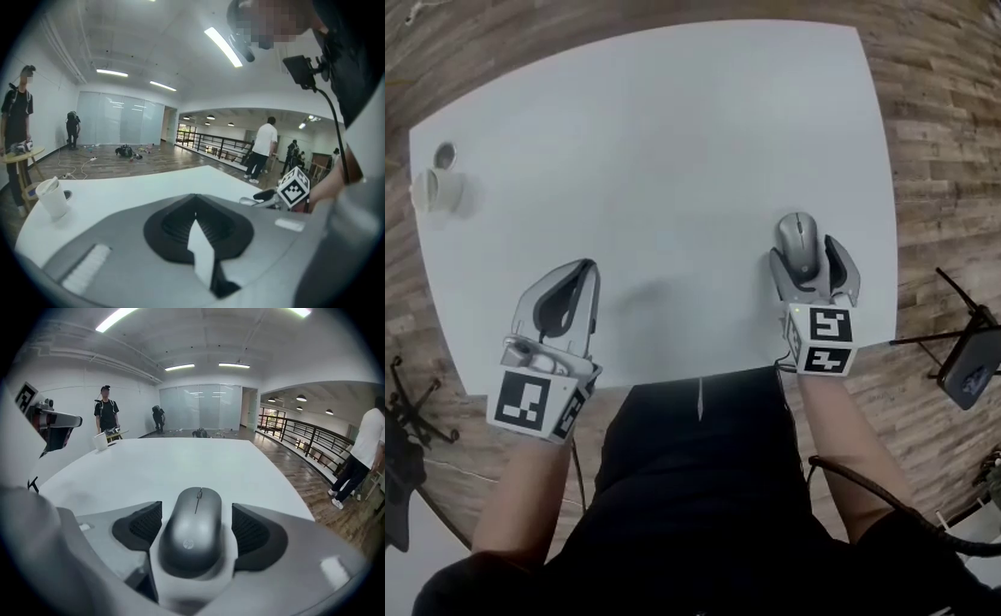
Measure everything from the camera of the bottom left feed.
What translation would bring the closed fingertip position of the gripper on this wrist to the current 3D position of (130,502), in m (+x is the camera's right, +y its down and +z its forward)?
(-0.096, 0.010, 0.015)

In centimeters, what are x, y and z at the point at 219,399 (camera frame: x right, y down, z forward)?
(115.8, -303.2, 380.3)

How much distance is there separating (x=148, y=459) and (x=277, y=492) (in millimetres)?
313

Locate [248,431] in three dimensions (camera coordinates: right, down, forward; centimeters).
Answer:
(285.5, -169.6, 431.9)

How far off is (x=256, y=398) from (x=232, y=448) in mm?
5362

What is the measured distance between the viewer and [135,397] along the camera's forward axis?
275.1cm

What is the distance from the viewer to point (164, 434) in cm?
383.8

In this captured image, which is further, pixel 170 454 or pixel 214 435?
pixel 214 435

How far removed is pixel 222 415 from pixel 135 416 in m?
3.941

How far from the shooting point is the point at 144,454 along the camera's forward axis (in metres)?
0.282

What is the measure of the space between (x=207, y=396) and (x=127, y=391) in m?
3.415

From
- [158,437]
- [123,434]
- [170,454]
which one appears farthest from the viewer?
[158,437]

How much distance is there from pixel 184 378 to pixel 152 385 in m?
1.594

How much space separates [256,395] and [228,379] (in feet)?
5.251

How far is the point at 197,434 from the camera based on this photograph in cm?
299.6

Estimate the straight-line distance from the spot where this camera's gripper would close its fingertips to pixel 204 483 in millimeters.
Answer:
63

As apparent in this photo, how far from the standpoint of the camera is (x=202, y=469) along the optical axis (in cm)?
20.3

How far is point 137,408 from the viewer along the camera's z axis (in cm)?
299.3

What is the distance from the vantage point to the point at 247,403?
4366mm

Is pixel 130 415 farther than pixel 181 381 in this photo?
No

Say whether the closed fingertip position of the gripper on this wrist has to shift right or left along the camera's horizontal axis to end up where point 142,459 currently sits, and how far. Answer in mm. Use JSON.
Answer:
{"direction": "left", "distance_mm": 149}

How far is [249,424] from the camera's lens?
14.853ft

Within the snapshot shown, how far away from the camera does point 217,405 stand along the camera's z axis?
12.918 feet

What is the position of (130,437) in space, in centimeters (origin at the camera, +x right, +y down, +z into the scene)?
(-245.3, -95.2, 296.5)

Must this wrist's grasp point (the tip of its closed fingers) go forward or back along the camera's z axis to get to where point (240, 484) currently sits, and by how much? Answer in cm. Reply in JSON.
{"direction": "forward", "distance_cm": 5.0}

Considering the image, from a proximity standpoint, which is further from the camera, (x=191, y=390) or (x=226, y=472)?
(x=191, y=390)

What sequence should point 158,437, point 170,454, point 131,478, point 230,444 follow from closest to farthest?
point 131,478, point 170,454, point 230,444, point 158,437
